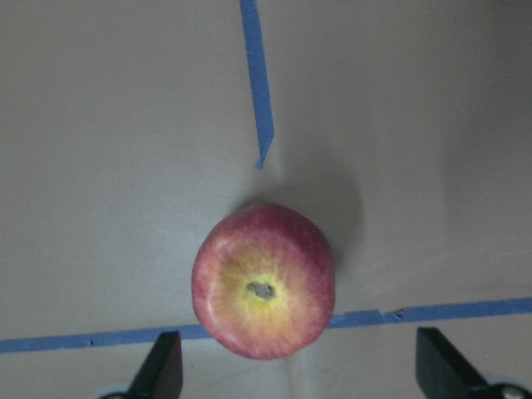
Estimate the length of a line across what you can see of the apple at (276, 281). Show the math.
Actual size: about 6.6 cm
Opposite edges: (191, 281), (334, 281)
Size in pixels = 334 - 191 = 143 px
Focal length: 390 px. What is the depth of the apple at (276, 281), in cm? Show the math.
Distance from the camera = focal length * actual size / size in pixels = 390 * 6.6 / 143 = 18.0 cm
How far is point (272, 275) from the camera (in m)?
0.172
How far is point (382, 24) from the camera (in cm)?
20.4
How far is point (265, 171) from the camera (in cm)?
22.6
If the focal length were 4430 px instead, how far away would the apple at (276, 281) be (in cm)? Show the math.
Distance from the camera = focal length * actual size / size in pixels = 4430 * 6.6 / 143 = 204.5 cm
